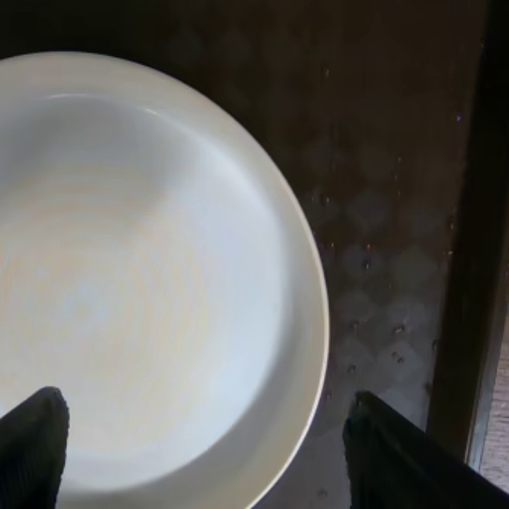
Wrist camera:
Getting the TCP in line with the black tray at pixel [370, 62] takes 5.8 centimetres to the right and 5.5 centimetres up.
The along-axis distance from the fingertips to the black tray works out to 11.0 centimetres.
